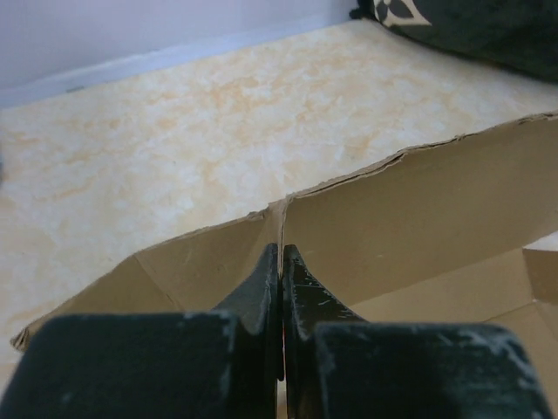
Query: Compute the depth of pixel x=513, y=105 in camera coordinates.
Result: The distance from the camera to pixel x=513, y=105 is 0.478 m.
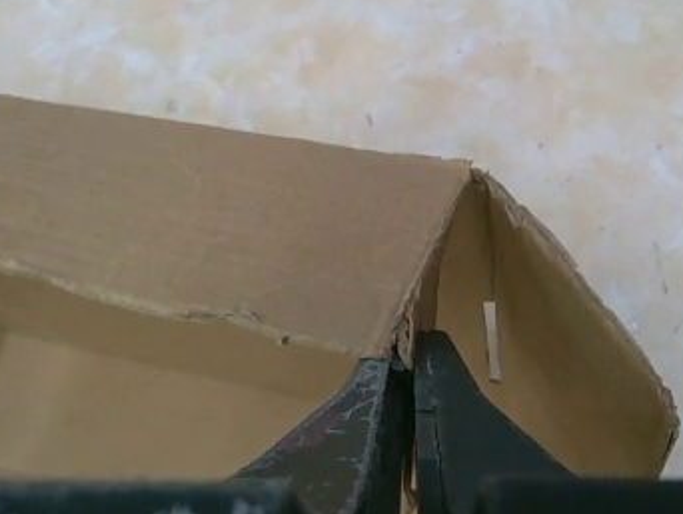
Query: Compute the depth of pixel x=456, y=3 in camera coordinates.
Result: The distance from the camera to pixel x=456, y=3 is 0.391 m.
